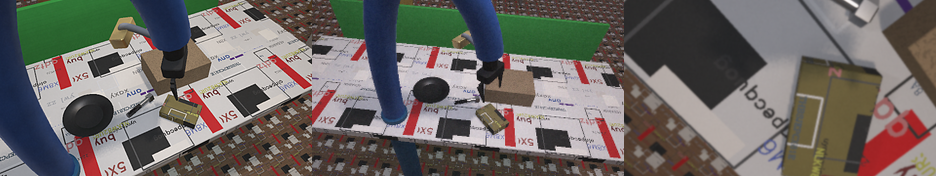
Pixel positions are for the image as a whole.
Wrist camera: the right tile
Out of the point at (624, 131) and the point at (870, 2), the one further from the camera is the point at (624, 131).
Between the box at (829, 120) and the point at (820, 148), the distance is 27mm.
In camera coordinates, the box at (829, 120) has a depth of 275mm.
The camera is separated from the point at (820, 148) by 283mm.
